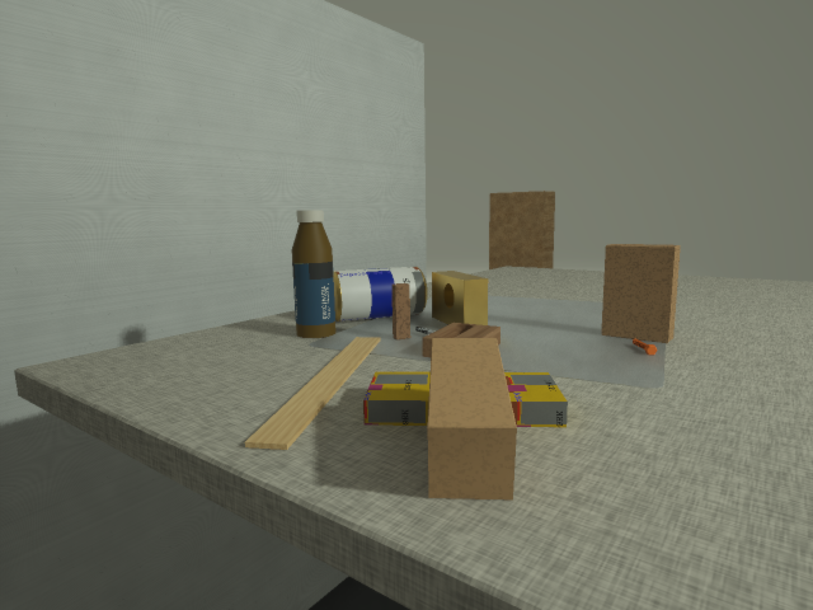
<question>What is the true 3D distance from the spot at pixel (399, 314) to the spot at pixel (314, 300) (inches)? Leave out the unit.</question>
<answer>4</answer>
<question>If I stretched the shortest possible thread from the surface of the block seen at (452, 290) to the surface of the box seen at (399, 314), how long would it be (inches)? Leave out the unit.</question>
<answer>3</answer>
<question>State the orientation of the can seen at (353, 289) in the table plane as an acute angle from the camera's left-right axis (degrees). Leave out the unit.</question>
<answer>20</answer>
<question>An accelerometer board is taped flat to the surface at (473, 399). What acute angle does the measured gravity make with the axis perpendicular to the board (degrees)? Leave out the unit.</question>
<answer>11</answer>
